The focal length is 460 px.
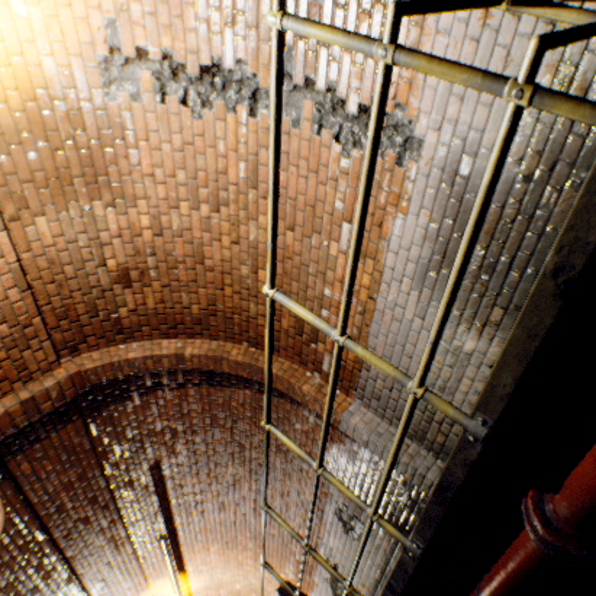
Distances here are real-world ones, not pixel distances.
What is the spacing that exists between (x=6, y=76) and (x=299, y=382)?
363cm

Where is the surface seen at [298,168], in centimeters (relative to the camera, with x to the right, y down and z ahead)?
(2, -106, 384)

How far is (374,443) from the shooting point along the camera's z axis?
15.3 ft

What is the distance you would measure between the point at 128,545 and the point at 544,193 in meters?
8.12

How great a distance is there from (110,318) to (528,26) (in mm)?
4518

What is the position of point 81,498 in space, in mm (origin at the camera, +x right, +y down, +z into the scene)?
(-2802, 2633, 6332)

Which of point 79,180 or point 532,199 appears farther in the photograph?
point 79,180

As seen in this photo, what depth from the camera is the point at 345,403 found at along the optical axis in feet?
16.1

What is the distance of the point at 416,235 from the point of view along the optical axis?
3.43 m

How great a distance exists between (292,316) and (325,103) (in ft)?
7.24

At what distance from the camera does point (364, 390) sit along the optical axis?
473 centimetres

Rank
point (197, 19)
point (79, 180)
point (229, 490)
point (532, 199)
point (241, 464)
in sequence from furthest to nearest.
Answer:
1. point (229, 490)
2. point (241, 464)
3. point (79, 180)
4. point (197, 19)
5. point (532, 199)

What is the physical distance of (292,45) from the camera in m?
3.31

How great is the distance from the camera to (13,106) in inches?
142

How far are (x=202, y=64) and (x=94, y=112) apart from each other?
0.95m

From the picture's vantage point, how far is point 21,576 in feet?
20.2

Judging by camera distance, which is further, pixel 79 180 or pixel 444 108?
pixel 79 180

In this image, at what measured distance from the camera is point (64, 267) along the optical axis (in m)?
4.55

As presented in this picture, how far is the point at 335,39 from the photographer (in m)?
1.59

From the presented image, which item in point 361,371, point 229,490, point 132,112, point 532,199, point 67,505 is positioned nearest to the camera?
point 532,199

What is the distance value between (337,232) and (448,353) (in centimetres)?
137

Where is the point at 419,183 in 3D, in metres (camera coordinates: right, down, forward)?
(0.87, -0.81, 3.21)

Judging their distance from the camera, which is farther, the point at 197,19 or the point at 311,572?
the point at 311,572
